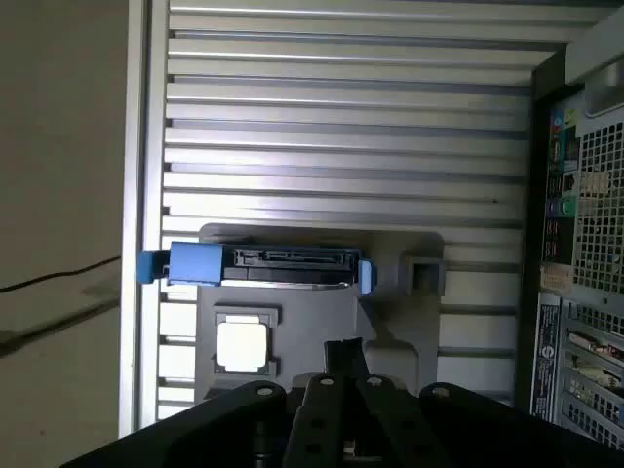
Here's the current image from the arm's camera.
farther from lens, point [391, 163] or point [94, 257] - point [94, 257]
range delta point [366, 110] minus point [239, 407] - 25.4 cm
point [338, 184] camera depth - 34.8 cm
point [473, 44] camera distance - 35.2 cm
